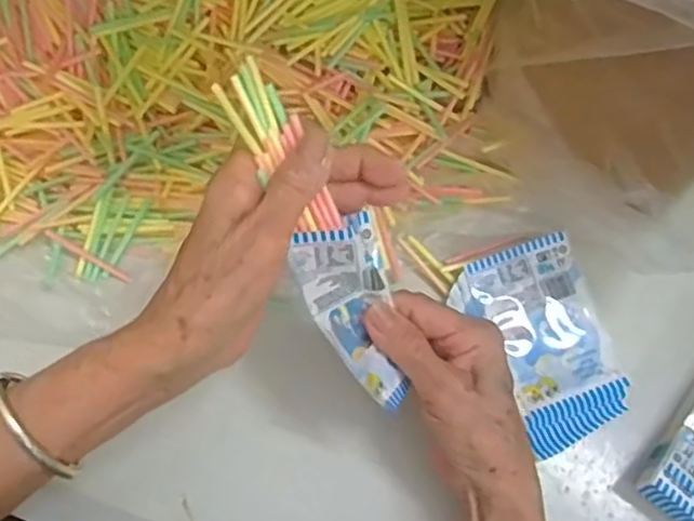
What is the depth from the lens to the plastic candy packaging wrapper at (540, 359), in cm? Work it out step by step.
Opposite edges: (496, 252), (598, 428)
True size across the line of sight ≈ 12.6 cm
Apparent size = sqrt((598 - 496)^2 + (428 - 252)^2) = 203 px
Focal length ≈ 710 px
Distance = focal length * true size / apparent size = 710 * 12.6 / 203 = 44.1 cm
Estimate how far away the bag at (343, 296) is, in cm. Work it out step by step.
Opposite edges: (346, 216), (392, 410)
True size across the line of sight ≈ 10.1 cm
Apparent size = sqrt((392 - 346)^2 + (410 - 216)^2) = 199 px
Distance = focal length * true size / apparent size = 710 * 10.1 / 199 = 36.0 cm
